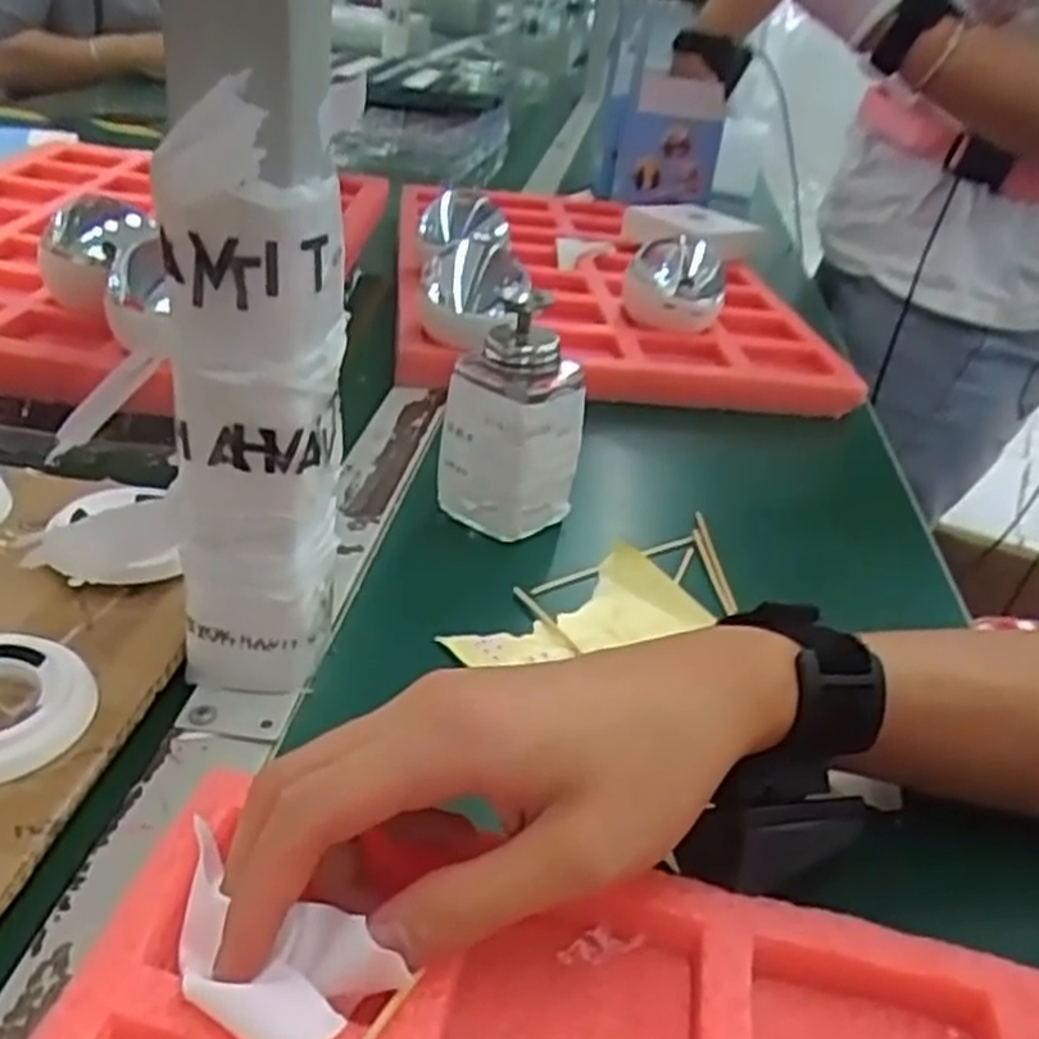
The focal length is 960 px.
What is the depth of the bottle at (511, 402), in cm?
49.2
